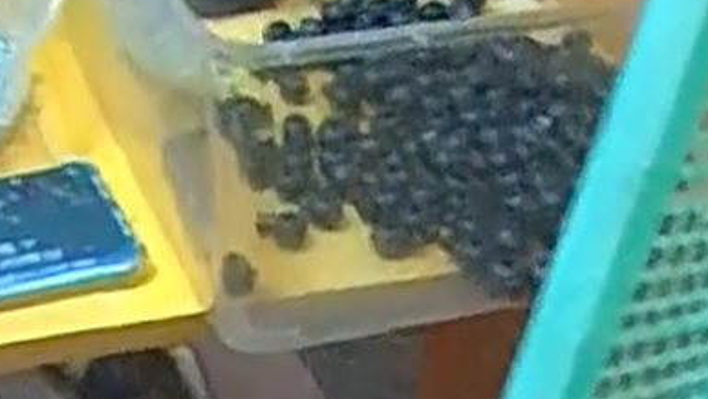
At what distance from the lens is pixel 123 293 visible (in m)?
0.581

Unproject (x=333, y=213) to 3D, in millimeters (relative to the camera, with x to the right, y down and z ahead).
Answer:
(-9, 6, 638)

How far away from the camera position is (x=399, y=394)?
3.787ft

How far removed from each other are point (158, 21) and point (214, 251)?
0.472 feet

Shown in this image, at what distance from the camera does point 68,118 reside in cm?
72.2

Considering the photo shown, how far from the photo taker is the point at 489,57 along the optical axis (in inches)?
29.09

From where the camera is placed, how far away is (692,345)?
0.422m

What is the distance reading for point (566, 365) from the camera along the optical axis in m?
0.373

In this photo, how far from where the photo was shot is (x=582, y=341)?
1.217 feet

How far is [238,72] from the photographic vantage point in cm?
69.1

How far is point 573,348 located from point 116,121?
1.264ft

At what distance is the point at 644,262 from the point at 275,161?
12.38 inches

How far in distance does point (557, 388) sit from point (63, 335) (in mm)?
249

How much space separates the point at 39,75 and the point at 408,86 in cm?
18.7

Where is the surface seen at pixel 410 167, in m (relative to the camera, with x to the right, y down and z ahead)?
(0.025, -0.014, 0.662)

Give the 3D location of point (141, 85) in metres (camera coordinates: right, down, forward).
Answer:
(-0.101, -0.054, 0.692)

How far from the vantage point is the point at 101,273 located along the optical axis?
23.03 inches
